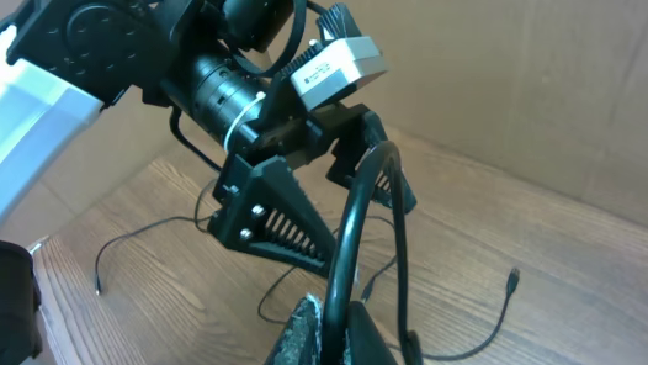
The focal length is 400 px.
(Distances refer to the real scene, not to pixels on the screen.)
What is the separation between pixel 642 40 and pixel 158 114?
979 millimetres

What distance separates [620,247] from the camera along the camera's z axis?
60.2cm

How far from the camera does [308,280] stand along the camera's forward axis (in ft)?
2.296

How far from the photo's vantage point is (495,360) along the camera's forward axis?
21.44 inches

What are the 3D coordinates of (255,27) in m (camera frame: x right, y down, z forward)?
(-0.046, -0.105, 0.270)

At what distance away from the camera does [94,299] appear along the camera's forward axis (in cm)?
79.1

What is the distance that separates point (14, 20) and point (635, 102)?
0.654 meters

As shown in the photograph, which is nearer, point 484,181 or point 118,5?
point 118,5

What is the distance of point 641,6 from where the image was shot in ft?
1.419

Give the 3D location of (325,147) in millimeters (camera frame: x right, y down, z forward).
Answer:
(2, -26, 295)

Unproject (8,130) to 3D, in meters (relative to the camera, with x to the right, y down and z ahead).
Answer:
(-0.182, -0.030, 0.236)

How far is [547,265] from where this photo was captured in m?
0.612

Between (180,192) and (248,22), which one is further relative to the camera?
(180,192)

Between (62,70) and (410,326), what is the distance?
0.547m

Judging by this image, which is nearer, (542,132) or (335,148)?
(335,148)

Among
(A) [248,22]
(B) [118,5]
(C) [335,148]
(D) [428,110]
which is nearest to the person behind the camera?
(B) [118,5]

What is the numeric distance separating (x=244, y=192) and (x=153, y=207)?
0.780 metres

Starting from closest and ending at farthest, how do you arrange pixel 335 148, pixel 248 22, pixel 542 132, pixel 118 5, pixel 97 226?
pixel 118 5
pixel 248 22
pixel 335 148
pixel 542 132
pixel 97 226

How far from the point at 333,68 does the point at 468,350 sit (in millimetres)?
499

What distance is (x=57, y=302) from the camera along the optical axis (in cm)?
80.7

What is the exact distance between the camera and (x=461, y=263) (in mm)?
651

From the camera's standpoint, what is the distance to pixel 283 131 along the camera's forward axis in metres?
0.253

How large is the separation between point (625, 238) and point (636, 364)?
197 mm
